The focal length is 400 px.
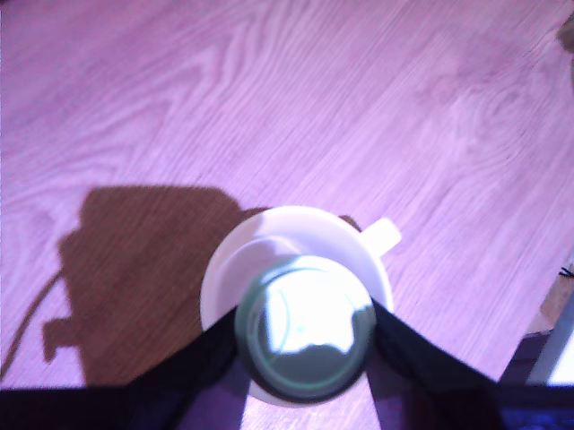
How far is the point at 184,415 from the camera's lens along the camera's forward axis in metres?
0.07

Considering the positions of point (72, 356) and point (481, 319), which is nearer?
point (72, 356)

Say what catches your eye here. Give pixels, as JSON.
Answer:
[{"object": "coffee cup", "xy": [269, 236]}]

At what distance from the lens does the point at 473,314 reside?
26.2cm

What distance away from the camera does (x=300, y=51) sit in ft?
0.99

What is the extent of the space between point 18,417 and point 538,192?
32.7 centimetres

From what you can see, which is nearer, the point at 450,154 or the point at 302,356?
the point at 302,356

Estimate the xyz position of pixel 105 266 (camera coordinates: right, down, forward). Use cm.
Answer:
(-10.8, 2.8, 23.9)

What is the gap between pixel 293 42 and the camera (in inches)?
11.91

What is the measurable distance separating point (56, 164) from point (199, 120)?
92mm

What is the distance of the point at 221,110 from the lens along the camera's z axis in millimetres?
279

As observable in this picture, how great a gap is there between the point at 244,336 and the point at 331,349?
0.068 feet

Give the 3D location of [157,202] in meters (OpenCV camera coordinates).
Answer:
(-0.083, -0.010, 0.254)

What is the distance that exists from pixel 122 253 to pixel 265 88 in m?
0.15

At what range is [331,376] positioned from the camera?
0.09 metres

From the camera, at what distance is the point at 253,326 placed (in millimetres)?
95

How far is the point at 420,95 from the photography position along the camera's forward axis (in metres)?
0.30

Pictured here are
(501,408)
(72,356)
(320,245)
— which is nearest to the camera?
(501,408)
